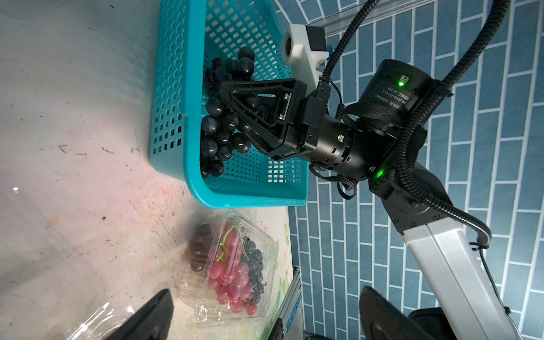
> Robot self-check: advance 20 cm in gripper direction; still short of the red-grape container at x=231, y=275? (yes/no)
no
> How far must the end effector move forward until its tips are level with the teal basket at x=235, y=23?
0.276 m
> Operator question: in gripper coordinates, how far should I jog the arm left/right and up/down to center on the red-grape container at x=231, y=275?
left: 0.045 m, down: 0.124 m
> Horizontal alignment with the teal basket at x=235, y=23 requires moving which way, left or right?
left
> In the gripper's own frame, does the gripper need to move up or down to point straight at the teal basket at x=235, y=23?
up
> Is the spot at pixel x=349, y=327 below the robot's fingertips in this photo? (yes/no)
yes
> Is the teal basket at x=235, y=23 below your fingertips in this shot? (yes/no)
no
